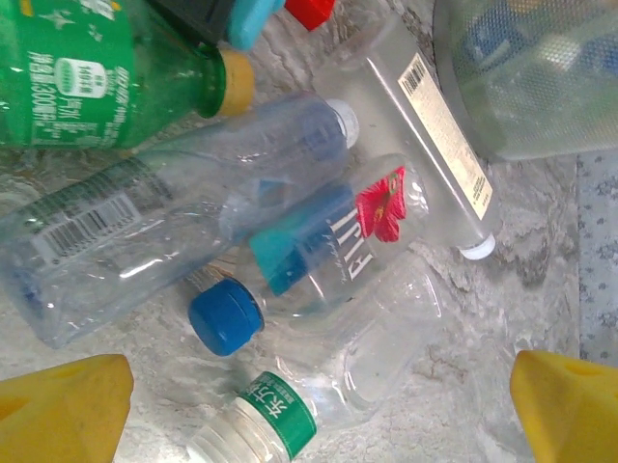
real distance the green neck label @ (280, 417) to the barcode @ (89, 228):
4.5 in
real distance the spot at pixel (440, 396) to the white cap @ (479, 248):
5.4 in
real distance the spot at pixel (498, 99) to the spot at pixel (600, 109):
3.0 in
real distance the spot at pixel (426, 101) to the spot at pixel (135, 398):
9.2 in
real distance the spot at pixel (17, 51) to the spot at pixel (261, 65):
5.7 in
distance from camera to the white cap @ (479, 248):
12.3 in
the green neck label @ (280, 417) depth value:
6.7 in
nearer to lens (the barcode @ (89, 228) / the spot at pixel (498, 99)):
The barcode @ (89, 228)
